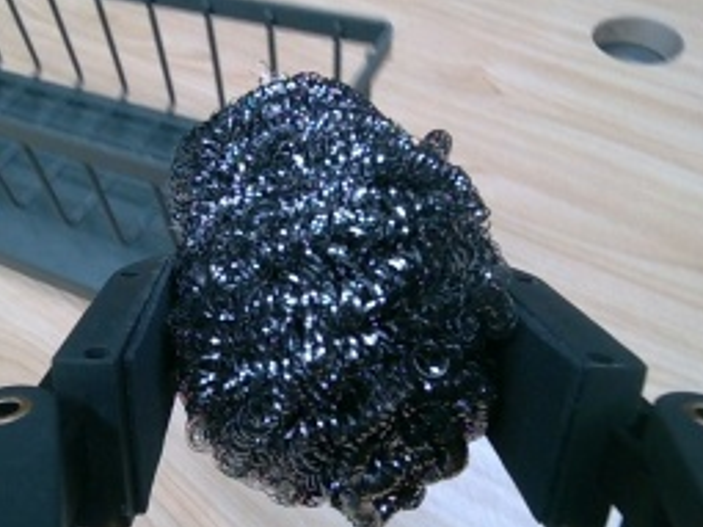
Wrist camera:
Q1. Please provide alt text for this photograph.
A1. A robotic gripper holds a shiny metal scourer above a light wooden surface, with a dark slatted rack behind it.

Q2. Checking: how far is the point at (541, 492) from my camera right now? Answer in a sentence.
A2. From where the picture was taken, the point at (541, 492) is about 8.0 centimetres away.

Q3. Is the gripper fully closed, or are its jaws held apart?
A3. The gripper is partly open, with its jaws held apart.

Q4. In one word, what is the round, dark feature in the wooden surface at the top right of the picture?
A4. Hole

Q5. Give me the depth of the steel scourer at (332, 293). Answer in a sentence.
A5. Relative to the camera, the steel scourer at (332, 293) sits at a depth of 7.2 centimetres.

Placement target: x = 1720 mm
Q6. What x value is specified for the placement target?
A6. The specified x value for the placement target is 1720 mm.

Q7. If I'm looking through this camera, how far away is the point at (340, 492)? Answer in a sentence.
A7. The point at (340, 492) sits 7.7 centimetres from the camera.

